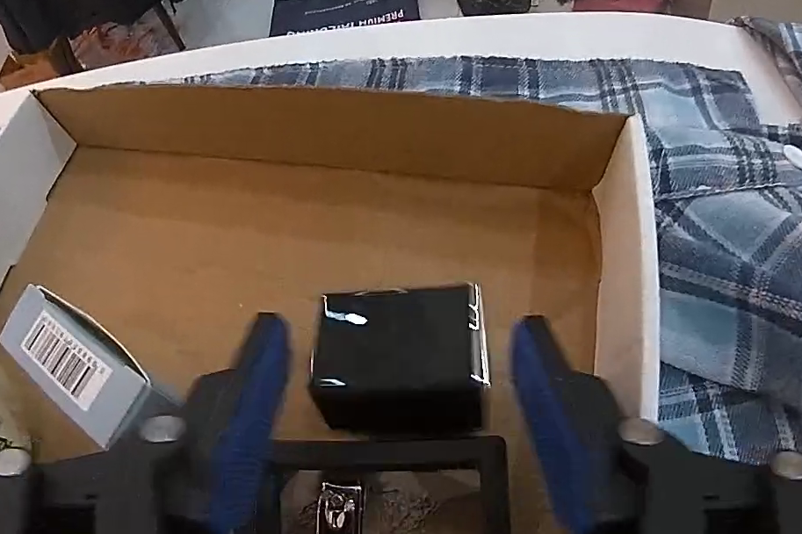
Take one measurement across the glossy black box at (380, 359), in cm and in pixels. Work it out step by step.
Physical size ≈ 4.2 cm
Opposite edges: (311, 359), (487, 359)
Apparent size = 487 - 311 = 176 px
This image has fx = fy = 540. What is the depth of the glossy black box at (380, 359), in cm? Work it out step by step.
Distance = focal length · physical size / apparent size = 540 · 4.2 / 176 = 12.9 cm
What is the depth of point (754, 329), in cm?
12.6
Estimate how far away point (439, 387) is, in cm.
11.8
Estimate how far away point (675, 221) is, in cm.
15.2
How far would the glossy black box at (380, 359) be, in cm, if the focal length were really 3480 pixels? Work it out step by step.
Distance = focal length · physical size / apparent size = 3480 · 4.2 / 176 = 83.0 cm
